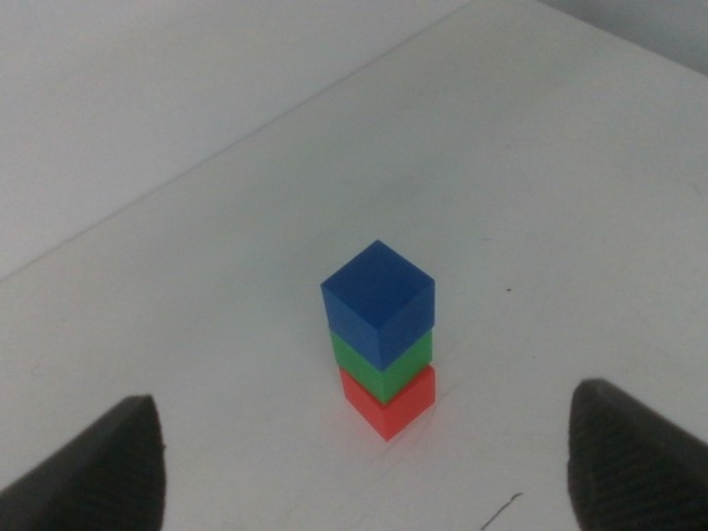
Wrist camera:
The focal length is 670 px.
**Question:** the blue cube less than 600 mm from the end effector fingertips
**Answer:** yes

